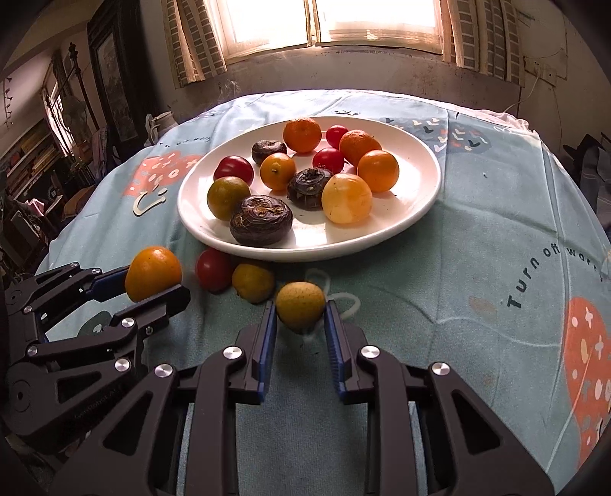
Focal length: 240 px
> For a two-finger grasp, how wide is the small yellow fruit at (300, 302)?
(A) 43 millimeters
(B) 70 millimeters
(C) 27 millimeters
C
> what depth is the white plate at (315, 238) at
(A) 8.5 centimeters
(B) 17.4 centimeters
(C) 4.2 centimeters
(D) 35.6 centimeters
B
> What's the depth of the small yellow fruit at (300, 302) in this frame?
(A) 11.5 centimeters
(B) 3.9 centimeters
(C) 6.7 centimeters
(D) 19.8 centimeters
A
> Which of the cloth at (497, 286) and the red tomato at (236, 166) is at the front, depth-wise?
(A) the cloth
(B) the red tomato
A
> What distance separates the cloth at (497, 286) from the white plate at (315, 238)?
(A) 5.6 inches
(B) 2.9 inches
A
